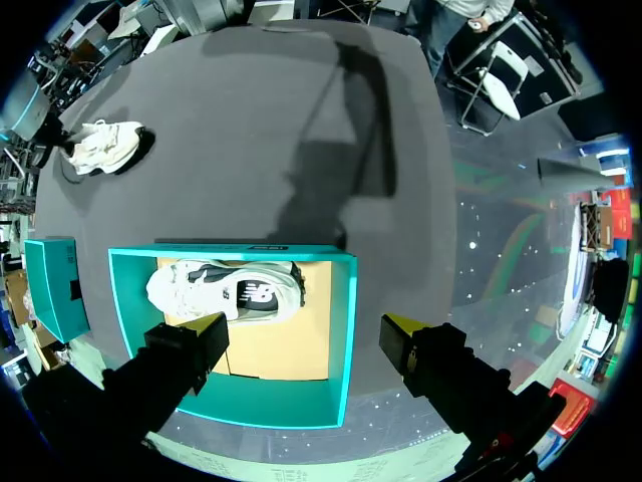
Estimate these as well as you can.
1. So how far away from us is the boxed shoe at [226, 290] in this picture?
The boxed shoe at [226, 290] sits about 273 millimeters away.
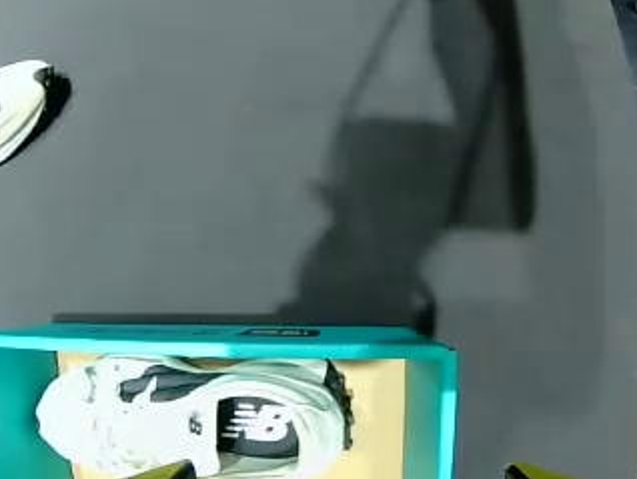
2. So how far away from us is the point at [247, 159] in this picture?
The point at [247, 159] sits about 393 millimeters away.
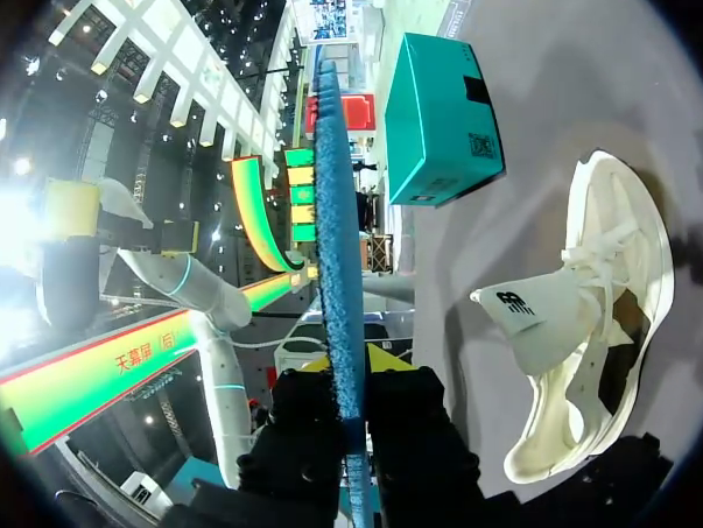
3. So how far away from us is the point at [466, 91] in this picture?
The point at [466, 91] sits about 309 millimeters away.
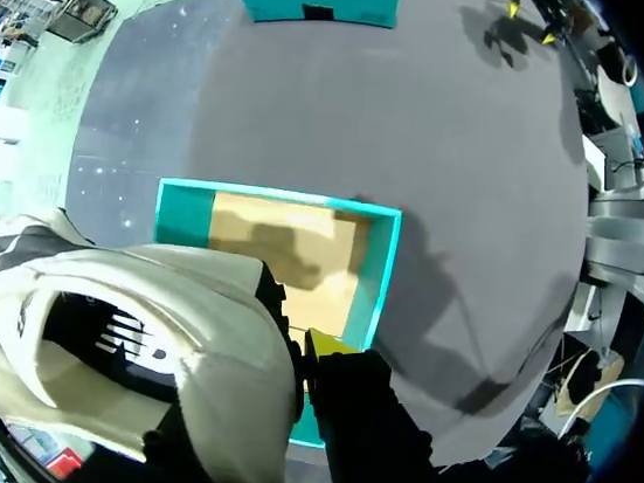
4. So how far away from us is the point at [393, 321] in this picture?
The point at [393, 321] sits about 408 millimeters away.
